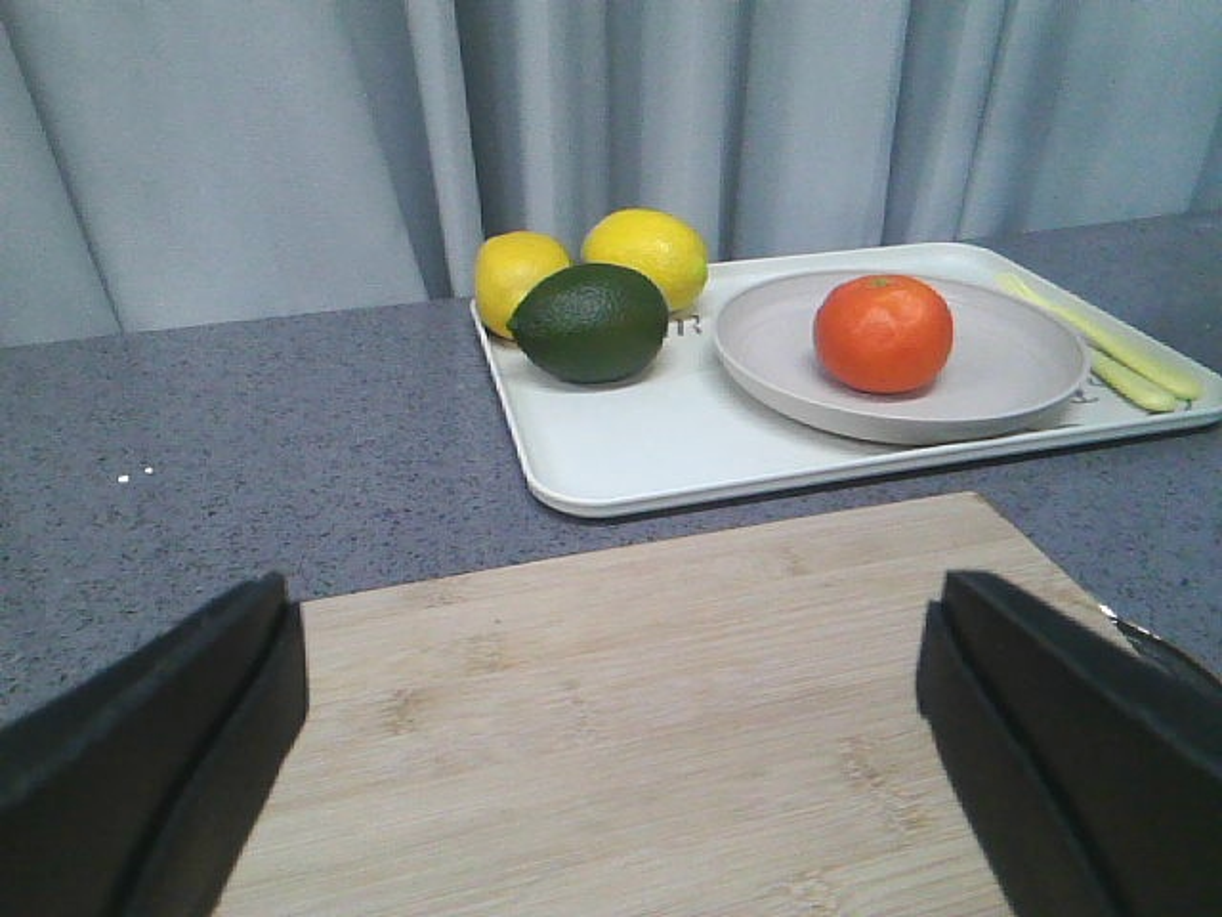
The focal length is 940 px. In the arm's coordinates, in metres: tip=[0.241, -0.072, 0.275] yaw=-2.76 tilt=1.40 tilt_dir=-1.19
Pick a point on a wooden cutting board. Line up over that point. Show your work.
Wooden cutting board: pixel (648, 728)
Going straight down, the gripper lands: below the image
Error right in the image ≈ 0.022 m
Error up in the image ≈ 0.120 m
Image right, in the arm's axes = (cos(yaw), sin(yaw)) = (cos(-2.76), sin(-2.76)) = (-0.928, -0.372)
Image up, in the arm's axes = (-sin(yaw), cos(yaw)) = (0.372, -0.928)
Move = error right * image right + error up * image up = 0.022 * (-0.928, -0.372) + 0.120 * (0.372, -0.928) = (0.024, -0.120) m
Goal = tip + move = (0.241, -0.072) + (0.024, -0.120) = (0.265, -0.192) m
Length of the move = sqrt(0.024^2 + (-0.120)^2) = 0.122 m
Lined up before the move (within 0.02 m)? 0.122 >= 0.02, so no
